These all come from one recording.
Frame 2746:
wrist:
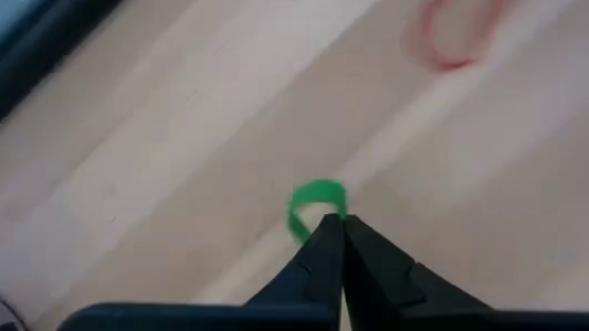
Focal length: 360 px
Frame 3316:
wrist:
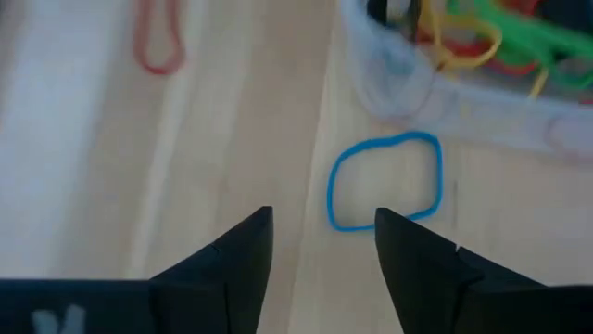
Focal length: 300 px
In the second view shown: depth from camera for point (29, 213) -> It's 0.178 meters away.
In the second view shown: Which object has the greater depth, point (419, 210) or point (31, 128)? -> Point (31, 128) is further away.
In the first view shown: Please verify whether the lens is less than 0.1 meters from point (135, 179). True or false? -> false
